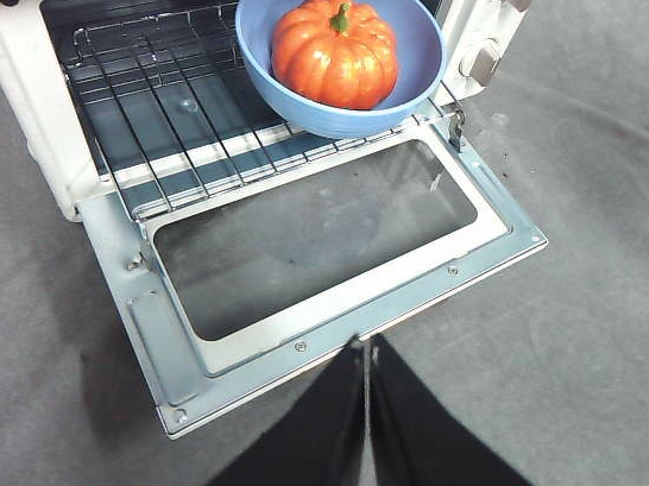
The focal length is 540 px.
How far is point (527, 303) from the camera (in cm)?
42.9
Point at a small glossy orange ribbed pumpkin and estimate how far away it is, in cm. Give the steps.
Location: (333, 49)
Endpoints: (272, 51), (395, 51)
Span in the image = 395 - 272 = 123 px
True span ~ 8.0 cm
Distance from the camera = focal length * true span / span in the image = 540 * 8.0 / 123 = 35.1 cm
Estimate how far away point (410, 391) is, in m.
0.101
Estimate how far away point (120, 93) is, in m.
0.416
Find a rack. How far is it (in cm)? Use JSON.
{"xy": [181, 131], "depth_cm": 41.7}
